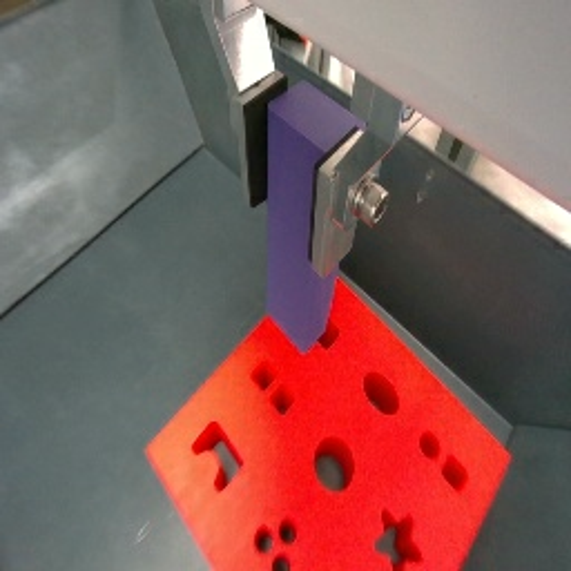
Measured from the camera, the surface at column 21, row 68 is 0.42 m away.
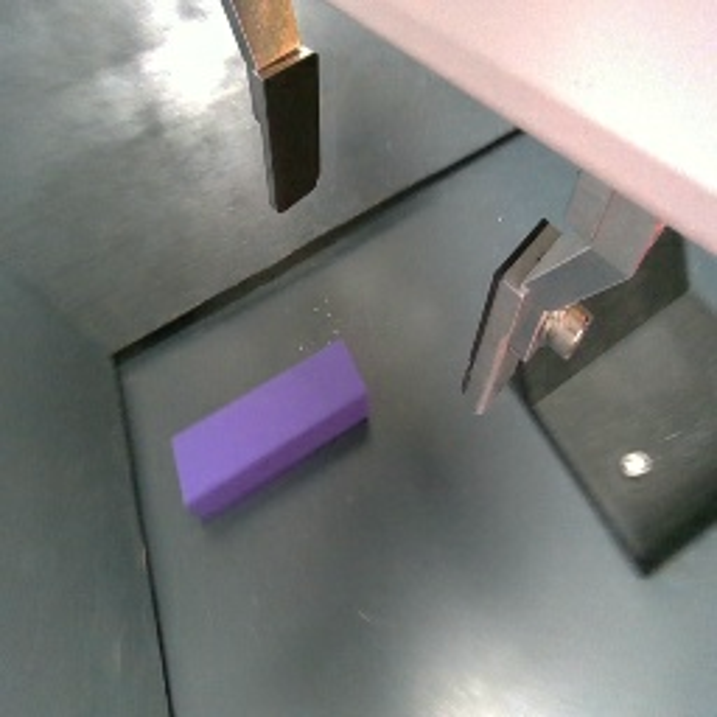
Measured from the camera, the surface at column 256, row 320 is 0.29 m away.
